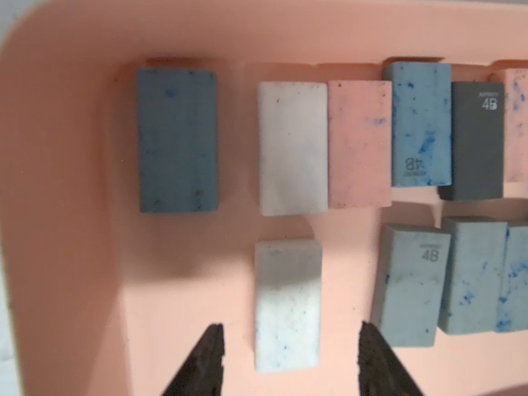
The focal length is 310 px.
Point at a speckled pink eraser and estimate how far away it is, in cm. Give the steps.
Pixel: (359, 100)
Endpoints: (328, 144), (390, 144)
Span in pixels = 390 - 328 = 62 px
Physical span: about 2.4 cm
Distance from the camera = focal length * physical span / span in pixels = 310 * 2.4 / 62 = 12.0 cm
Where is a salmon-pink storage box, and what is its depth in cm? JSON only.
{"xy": [123, 280], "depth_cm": 11.0}
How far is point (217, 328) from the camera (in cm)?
9.2
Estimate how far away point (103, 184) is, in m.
0.103
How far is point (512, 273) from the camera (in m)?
0.131
